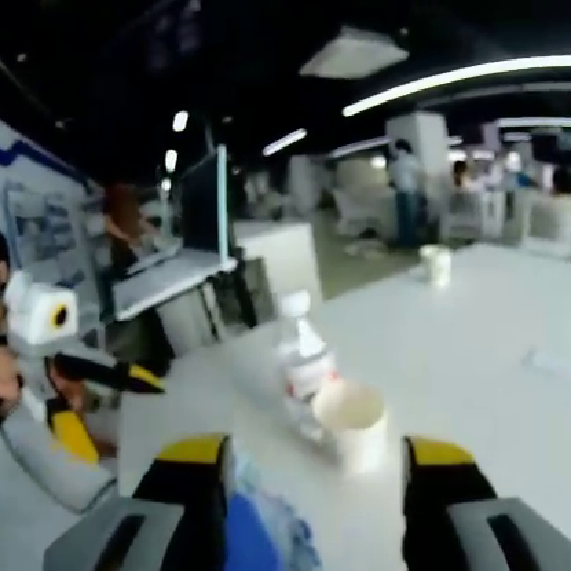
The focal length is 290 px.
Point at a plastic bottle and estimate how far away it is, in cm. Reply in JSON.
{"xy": [304, 355], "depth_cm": 27.1}
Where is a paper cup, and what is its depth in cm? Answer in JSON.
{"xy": [347, 407], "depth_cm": 27.2}
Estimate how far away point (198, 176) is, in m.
0.604
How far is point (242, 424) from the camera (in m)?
0.360
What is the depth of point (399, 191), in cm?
313.4
